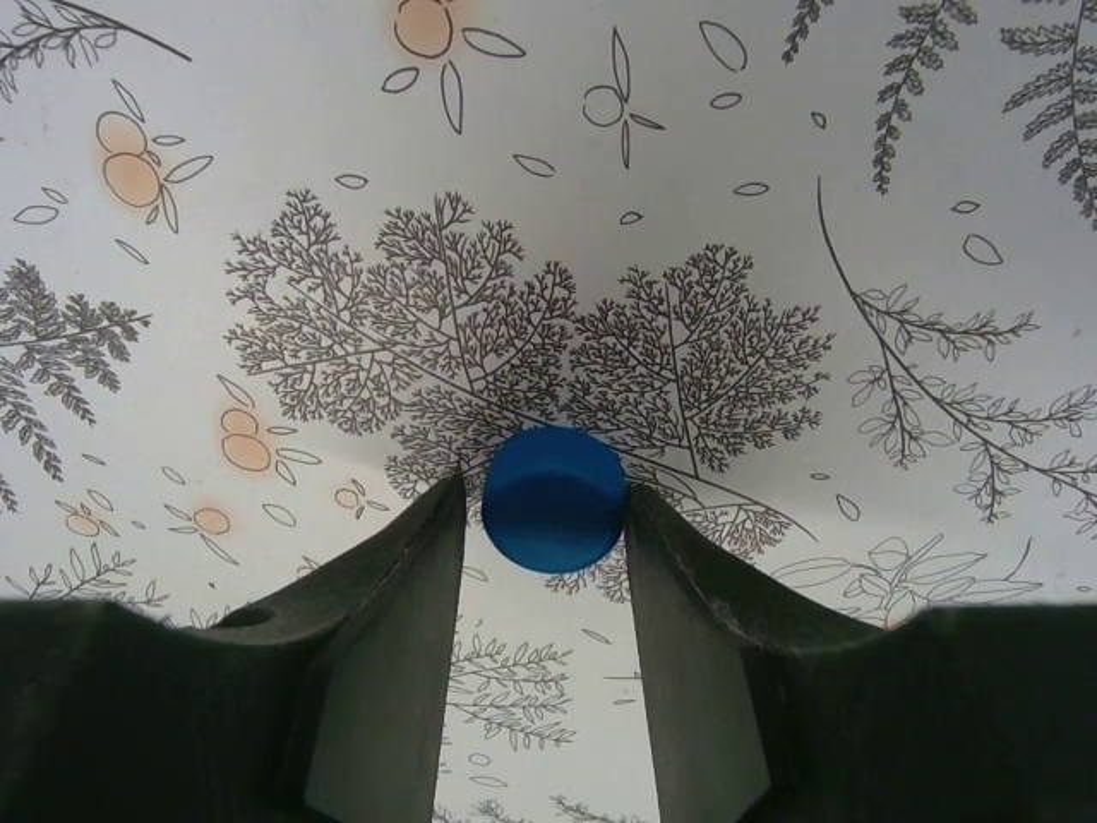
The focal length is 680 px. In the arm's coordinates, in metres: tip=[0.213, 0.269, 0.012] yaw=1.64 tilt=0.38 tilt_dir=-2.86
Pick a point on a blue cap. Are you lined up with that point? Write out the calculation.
Blue cap: at (551, 499)
Going straight down, the gripper lands at: (544, 495)
Offset right in the image: about 0.002 m
Offset up in the image: about 0.007 m
Image right, in the arm's axes = (cos(yaw), sin(yaw)) = (cos(1.64), sin(1.64)) = (-0.069, 0.998)
Image up, in the arm's axes = (-sin(yaw), cos(yaw)) = (-0.998, -0.069)
Move = offset right * image right + offset up * image up = 0.002 * (-0.069, 0.998) + 0.007 * (-0.998, -0.069) = (-0.007, 0.002) m
New position = tip + move = (0.213, 0.269) + (-0.007, 0.002) = (0.206, 0.271) m
Distance to move = sqrt((-0.007)^2 + 0.002^2) = 0.007 m
Lined up (within 0.02 m)? 0.007 < 0.02, so yes
